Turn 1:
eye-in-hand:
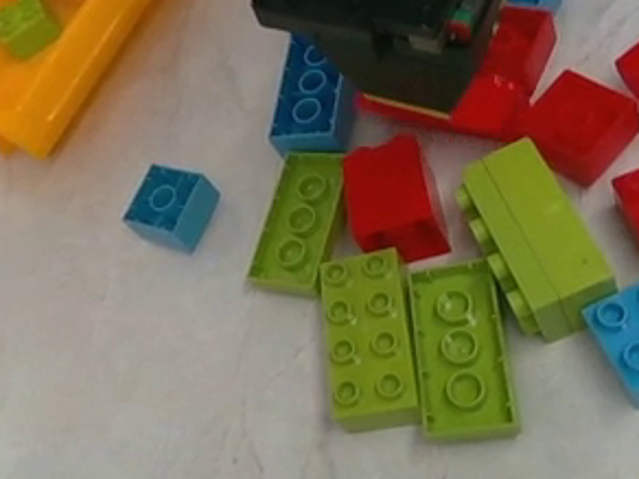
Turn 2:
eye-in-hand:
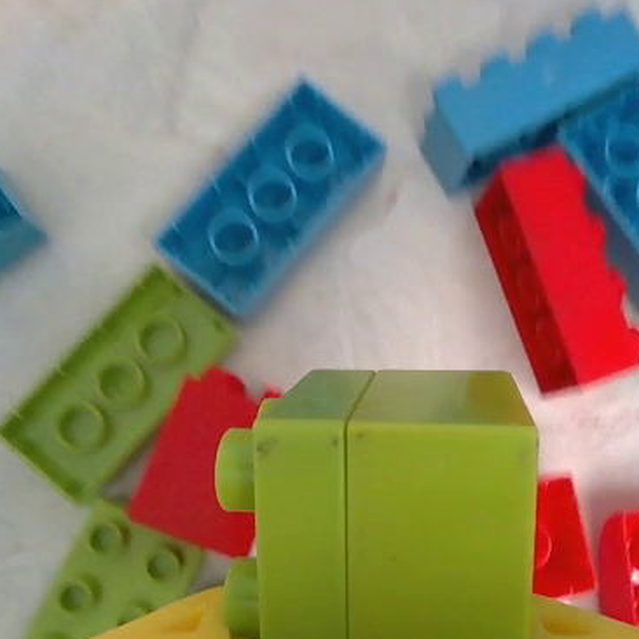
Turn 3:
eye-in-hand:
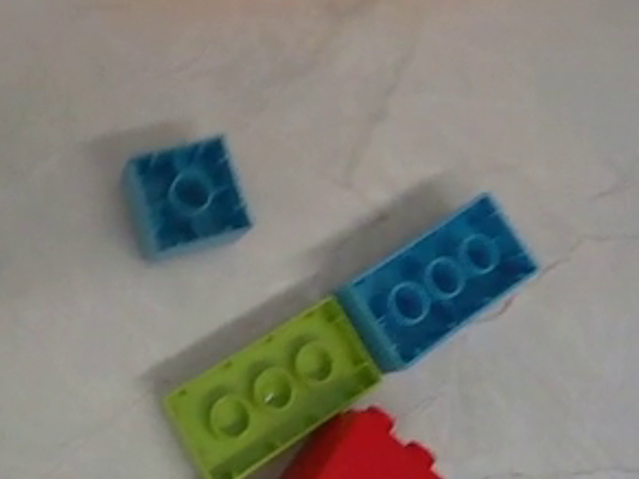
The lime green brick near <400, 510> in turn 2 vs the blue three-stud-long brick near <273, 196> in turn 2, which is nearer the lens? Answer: The lime green brick
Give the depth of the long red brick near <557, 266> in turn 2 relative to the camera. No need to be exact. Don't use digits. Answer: Seven inches
